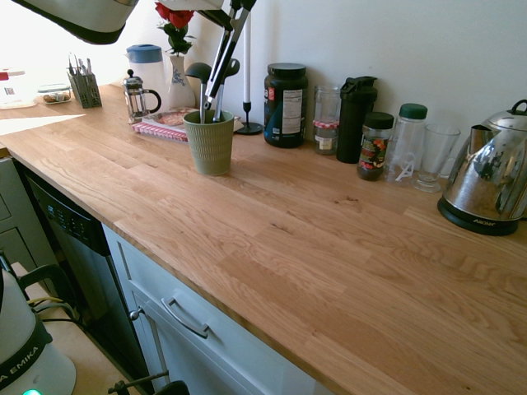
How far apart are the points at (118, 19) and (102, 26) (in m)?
0.026
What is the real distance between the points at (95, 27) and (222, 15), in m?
0.296
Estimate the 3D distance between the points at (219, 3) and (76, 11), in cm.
24.4
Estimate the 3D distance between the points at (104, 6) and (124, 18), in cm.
3.1
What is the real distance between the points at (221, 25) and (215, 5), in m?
0.127
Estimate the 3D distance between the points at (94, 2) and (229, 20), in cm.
31.7
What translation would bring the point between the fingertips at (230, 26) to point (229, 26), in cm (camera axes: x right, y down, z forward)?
-0.2, 0.6, -1.2
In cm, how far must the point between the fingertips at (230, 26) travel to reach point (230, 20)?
1.6
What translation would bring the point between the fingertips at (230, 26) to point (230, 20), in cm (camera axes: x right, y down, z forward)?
0.2, -0.6, -1.6
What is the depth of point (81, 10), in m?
0.469
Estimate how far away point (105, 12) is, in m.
0.485
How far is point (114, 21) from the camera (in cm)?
49.8
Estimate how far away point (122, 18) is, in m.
0.502
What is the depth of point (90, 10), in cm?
47.5
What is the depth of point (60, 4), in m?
0.448
